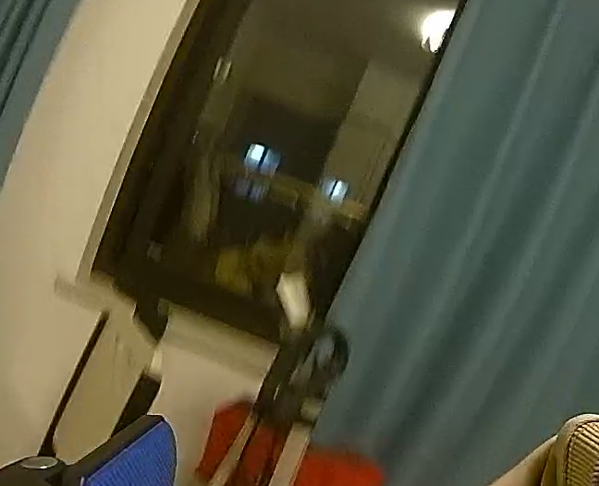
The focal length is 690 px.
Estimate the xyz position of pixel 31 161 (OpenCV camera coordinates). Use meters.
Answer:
(-0.776, -0.236, 1.887)

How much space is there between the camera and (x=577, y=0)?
60.28 inches

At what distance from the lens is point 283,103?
1.911 meters

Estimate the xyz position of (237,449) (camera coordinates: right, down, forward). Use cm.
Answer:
(-11.9, 37.8, 123.4)

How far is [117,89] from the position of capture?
1.853 metres

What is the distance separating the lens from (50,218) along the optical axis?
1.884 meters

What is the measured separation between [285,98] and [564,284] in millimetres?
907

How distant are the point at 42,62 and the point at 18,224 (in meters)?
0.464

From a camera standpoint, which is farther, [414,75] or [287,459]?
[414,75]

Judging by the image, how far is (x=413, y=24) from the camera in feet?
6.048

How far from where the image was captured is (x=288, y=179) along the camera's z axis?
1.906 meters

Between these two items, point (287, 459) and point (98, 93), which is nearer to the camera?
point (287, 459)

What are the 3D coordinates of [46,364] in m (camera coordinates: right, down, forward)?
(-0.737, 0.345, 1.892)

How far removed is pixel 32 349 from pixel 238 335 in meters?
0.636

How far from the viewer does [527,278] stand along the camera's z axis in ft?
5.101

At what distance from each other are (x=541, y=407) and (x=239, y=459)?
2.488ft

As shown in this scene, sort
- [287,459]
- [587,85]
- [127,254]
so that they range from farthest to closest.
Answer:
[127,254]
[587,85]
[287,459]

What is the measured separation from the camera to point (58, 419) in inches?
59.71

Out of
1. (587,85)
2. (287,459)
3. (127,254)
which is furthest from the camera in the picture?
(127,254)

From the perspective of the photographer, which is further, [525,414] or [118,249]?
[118,249]

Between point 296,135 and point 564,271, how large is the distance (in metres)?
0.810

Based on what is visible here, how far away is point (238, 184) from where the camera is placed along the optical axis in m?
1.927

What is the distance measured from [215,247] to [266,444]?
80.8 centimetres
